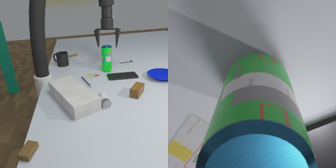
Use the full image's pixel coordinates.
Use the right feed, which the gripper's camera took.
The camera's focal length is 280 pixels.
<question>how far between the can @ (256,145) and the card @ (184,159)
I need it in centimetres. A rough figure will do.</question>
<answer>Roughly 18cm.</answer>
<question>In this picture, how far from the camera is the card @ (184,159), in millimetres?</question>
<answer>Roughly 269mm.</answer>
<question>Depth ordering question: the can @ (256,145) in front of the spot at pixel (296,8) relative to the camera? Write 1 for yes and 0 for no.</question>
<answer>1</answer>
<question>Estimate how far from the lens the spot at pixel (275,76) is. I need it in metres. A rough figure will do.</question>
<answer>Roughly 0.18m.</answer>
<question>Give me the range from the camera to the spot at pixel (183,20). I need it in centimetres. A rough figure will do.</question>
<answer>Roughly 23cm.</answer>
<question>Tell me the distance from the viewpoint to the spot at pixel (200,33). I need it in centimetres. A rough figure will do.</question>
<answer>Roughly 23cm.</answer>
